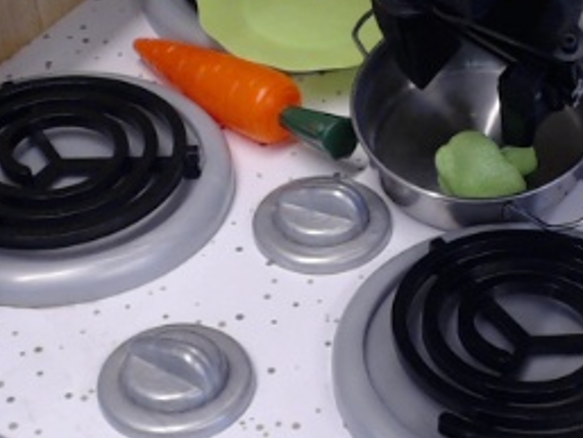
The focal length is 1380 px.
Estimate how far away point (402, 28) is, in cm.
52.1
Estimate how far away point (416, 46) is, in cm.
53.6
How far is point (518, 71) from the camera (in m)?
0.484
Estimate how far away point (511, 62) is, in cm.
49.0
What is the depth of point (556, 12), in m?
0.475
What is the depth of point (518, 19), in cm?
47.6
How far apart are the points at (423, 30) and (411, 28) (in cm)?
0.9
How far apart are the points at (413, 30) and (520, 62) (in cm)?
6.1
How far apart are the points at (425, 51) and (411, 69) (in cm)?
0.9
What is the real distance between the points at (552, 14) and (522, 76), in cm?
2.3
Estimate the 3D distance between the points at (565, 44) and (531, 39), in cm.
1.2
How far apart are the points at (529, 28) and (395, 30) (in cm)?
6.6
